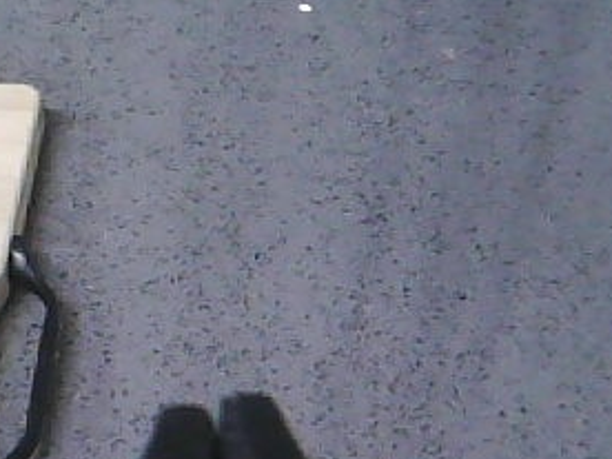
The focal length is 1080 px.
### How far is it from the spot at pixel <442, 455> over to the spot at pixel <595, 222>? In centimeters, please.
~12.5 cm

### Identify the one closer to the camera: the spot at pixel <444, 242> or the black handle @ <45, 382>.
the black handle @ <45, 382>

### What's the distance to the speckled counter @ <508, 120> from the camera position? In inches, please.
~18.4 in

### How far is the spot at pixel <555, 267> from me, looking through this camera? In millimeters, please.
~412 mm

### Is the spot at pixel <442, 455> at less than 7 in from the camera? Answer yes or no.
no

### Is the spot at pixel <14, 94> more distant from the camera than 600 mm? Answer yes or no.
no

